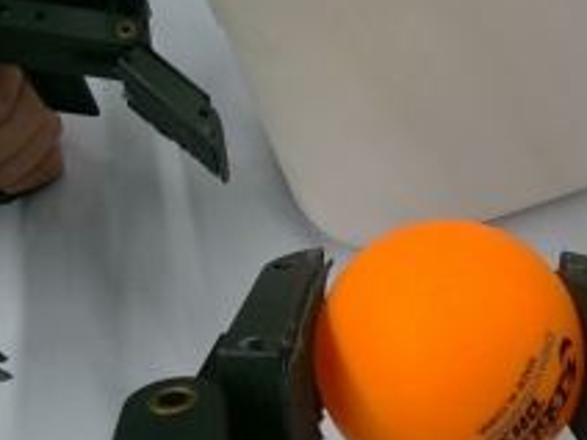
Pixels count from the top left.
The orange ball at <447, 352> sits 6.1 centimeters from the camera.
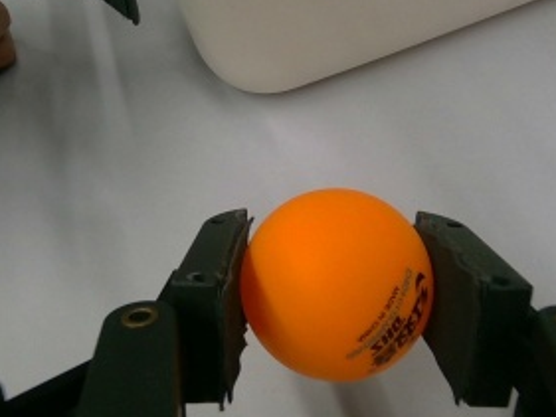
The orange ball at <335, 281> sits 6.3 centimeters from the camera.
